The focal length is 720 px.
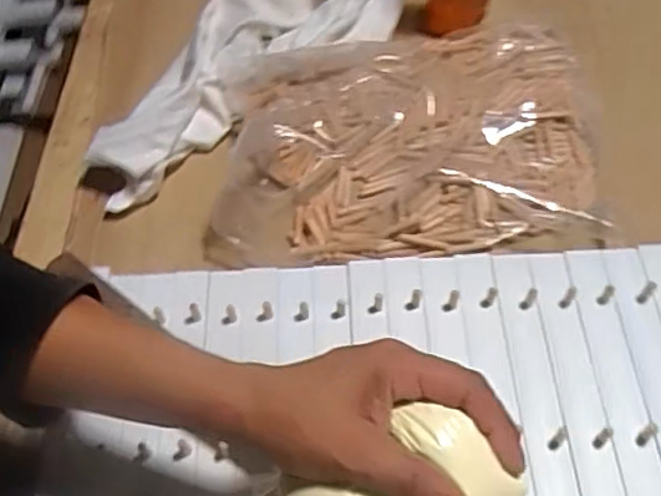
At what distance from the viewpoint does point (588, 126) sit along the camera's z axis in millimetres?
658

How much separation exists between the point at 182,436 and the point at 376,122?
33.2 centimetres

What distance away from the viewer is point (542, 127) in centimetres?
64.5

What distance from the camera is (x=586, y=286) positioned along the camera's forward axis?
510 millimetres

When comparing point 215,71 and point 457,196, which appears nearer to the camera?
point 457,196

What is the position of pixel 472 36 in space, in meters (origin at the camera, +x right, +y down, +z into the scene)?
(0.136, -0.204, 0.703)

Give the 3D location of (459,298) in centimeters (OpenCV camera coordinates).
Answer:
(8.8, 3.4, 50.4)

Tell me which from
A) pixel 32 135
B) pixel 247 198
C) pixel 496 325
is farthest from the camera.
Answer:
pixel 32 135

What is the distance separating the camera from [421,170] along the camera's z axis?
2.068 ft

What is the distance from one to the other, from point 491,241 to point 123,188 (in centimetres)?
31.4

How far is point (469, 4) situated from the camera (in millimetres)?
709

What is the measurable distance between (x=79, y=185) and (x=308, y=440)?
16.03 inches

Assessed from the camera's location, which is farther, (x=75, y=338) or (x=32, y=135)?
(x=32, y=135)

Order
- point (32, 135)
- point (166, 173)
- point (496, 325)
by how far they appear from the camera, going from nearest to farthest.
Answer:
point (496, 325), point (166, 173), point (32, 135)

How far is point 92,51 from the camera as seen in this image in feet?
2.451

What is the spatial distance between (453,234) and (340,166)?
11.7cm

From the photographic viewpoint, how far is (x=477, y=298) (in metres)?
0.510

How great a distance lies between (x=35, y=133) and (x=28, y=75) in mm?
132

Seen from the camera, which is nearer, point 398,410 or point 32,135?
point 398,410

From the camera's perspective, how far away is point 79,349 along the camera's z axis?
0.347 meters

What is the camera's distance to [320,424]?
32.2cm

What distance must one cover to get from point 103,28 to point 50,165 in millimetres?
207

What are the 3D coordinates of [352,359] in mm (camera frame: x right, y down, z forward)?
(10, 52, 338)
